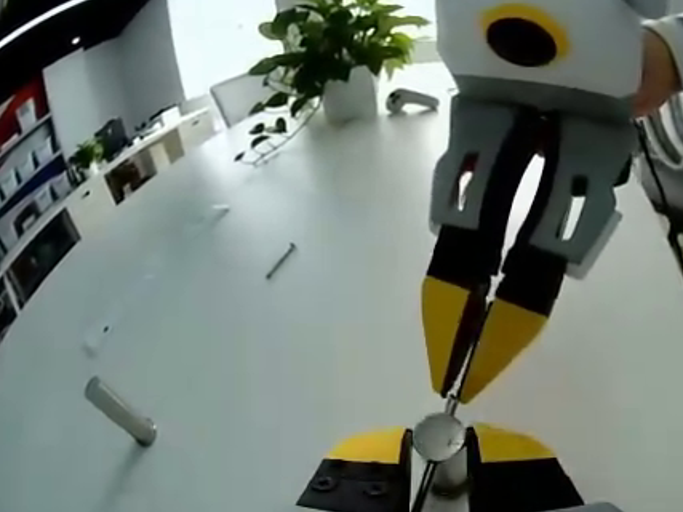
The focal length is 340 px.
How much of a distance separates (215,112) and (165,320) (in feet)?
12.04

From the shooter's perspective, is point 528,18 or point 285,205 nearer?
point 528,18

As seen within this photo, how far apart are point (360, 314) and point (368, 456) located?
17.2cm

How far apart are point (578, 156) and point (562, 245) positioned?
0.122 feet

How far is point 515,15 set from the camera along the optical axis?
0.07 metres

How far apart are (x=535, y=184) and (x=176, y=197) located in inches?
25.63

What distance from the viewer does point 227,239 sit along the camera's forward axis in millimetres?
421

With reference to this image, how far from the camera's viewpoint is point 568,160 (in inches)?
4.15

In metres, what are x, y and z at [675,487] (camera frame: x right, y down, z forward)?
(0.166, 0.125, 0.078)

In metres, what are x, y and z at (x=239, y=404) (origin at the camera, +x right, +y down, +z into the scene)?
(-0.078, 0.101, 0.219)

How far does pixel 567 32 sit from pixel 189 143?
3.19 m

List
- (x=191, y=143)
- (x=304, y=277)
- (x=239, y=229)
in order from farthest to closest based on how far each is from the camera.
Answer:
(x=191, y=143) > (x=239, y=229) > (x=304, y=277)

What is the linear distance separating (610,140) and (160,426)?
13.02 inches

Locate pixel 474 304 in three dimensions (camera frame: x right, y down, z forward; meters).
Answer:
(0.052, 0.019, 0.124)

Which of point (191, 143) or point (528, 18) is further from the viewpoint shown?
point (191, 143)

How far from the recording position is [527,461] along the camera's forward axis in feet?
0.23

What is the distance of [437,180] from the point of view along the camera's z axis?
13.9cm

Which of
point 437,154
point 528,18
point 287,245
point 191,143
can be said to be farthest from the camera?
point 191,143

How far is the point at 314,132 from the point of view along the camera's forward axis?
74.2 centimetres

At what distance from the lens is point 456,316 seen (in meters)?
0.12

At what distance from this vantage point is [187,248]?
1.432 ft

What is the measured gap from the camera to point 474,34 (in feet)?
0.29

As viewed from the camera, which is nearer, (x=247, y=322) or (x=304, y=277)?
(x=247, y=322)
